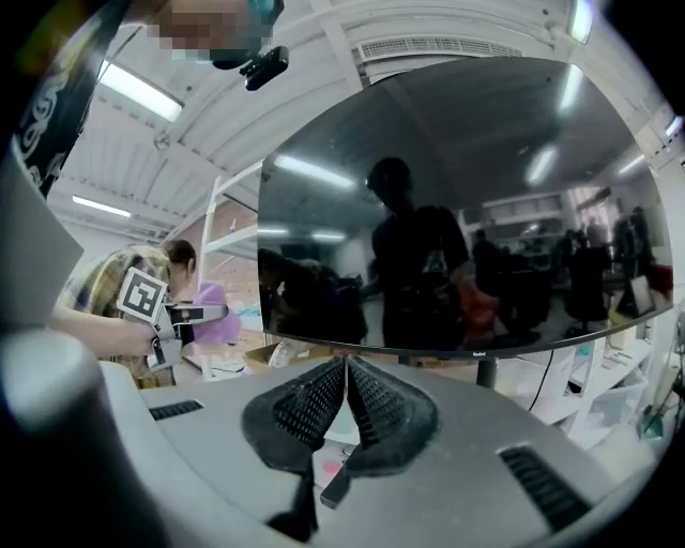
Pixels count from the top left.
**Check: the TV screen at (459, 202) nearer than 15 cm to camera? True or false?**
False.

**How far are the TV screen at (459, 202) and point (286, 163) from each other, in cm? Digits only.**
52.1

**What's the spatial distance between point (239, 236) and point (275, 215), in cm? Digits only.**
35.4

**Is point (202, 219) or point (346, 208) the nearer one?**
point (346, 208)

**Point (239, 236) or point (270, 223), farther from camera?**
point (239, 236)

**Not the pixel distance, the real one: how far is point (474, 174) from point (346, 208), in cm? Digits only.**
25.4

**Ranking point (275, 215) and point (474, 174) by distance from the camera, which comes out farther?**
point (275, 215)

